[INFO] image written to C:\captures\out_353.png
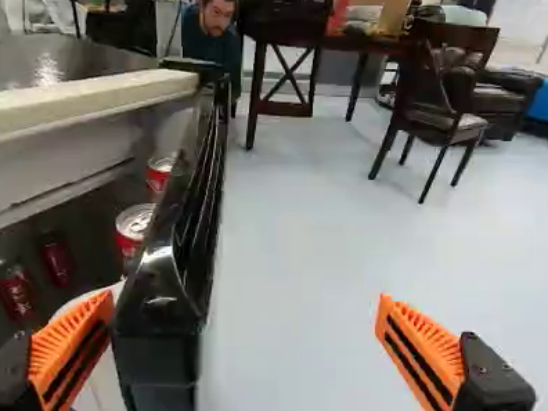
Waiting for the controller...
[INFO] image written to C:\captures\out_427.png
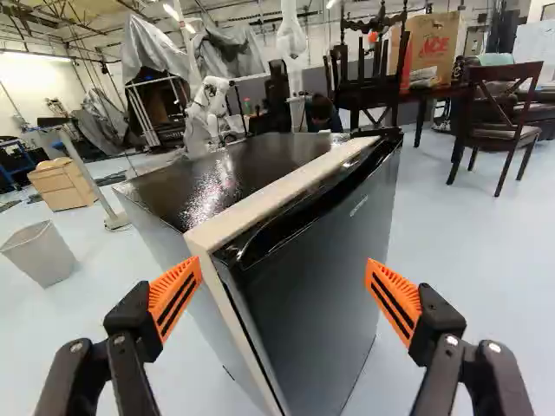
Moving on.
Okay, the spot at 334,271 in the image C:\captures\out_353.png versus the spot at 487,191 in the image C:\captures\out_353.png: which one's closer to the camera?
It's the spot at 334,271 in the image C:\captures\out_353.png.
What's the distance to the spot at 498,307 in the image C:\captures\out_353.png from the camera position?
Depth: 4.4 feet.
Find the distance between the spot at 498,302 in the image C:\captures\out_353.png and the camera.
Estimated at 4.5 feet.
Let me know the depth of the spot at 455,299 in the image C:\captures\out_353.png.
Somewhere near 4.5 feet.
